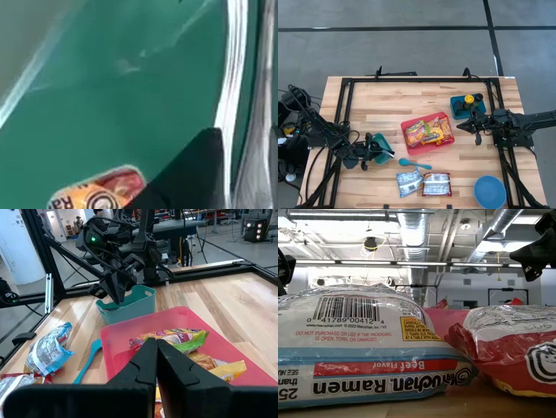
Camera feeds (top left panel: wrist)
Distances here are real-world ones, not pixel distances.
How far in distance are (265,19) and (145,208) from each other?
0.048 meters

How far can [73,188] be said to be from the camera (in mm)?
135

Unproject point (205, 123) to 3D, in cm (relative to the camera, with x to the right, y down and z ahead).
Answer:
(2.3, 0.7, 15.9)

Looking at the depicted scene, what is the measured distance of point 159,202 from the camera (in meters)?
0.070

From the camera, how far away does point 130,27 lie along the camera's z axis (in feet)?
0.488

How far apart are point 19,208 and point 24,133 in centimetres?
2.0

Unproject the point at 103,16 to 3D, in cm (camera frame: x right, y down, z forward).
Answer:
(-1.0, -2.5, 13.5)

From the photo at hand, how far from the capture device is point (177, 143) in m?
0.158

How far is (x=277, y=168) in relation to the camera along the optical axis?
0.308 ft

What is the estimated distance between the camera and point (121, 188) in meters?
0.143

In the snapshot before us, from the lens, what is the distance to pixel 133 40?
0.512 ft

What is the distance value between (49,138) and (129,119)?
0.028m

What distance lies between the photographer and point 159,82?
164mm

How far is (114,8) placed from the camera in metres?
0.134

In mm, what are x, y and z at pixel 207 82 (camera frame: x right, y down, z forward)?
(24, -8, 159)

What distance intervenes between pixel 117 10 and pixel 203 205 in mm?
80
